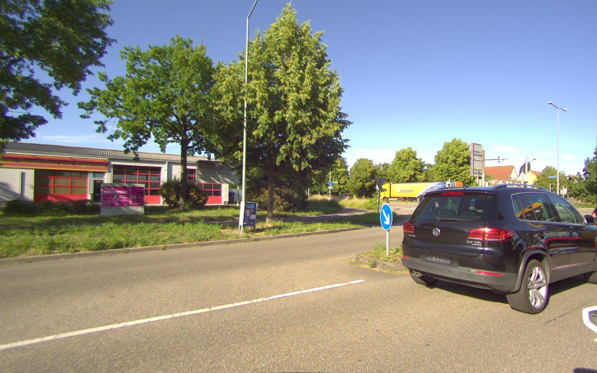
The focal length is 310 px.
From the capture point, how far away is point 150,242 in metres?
9.22

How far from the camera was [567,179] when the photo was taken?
67323 mm

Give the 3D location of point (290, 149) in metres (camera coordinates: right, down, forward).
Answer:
(-0.44, -1.57, 12.66)

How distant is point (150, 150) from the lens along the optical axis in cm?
3553

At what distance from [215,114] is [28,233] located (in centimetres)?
680

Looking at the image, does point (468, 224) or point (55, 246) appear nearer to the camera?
point (468, 224)

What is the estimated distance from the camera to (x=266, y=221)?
14027 mm

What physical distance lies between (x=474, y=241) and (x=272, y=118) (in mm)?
9075

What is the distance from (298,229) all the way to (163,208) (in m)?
10.6

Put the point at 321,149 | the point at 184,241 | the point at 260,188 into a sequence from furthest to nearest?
the point at 260,188 > the point at 321,149 > the point at 184,241

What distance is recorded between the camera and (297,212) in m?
21.7

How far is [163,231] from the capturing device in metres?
10.6

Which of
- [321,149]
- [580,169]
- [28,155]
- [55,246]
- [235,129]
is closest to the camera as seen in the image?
[55,246]

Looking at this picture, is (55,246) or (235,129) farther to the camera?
(235,129)

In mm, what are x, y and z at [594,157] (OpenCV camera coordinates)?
(63892, -6632, 66597)

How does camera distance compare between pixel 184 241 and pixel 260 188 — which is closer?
pixel 184 241

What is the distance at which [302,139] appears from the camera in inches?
471

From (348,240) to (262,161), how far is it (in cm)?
552

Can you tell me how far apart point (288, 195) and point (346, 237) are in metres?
11.3

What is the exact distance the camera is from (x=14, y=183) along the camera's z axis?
23.5m

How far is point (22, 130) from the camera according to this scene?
51.4 feet

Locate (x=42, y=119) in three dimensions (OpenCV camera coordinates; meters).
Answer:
(-13.45, -3.45, 15.93)

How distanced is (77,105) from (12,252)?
37.8 ft
